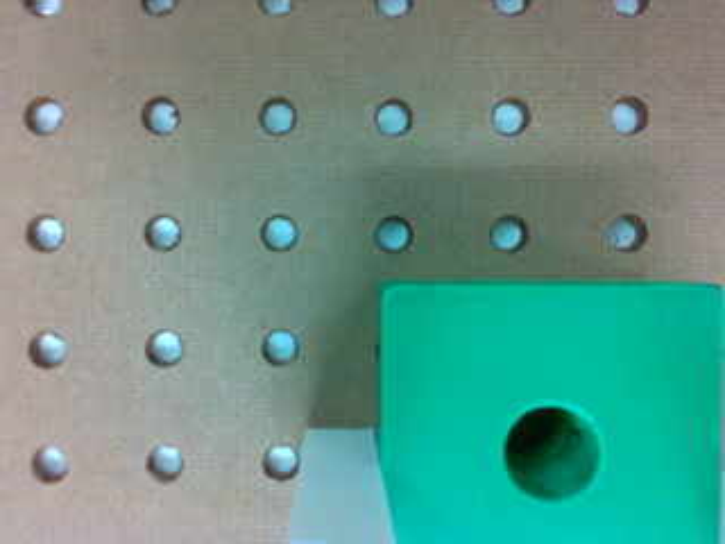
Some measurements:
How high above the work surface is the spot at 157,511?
0.0 in
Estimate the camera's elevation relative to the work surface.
6.0 in
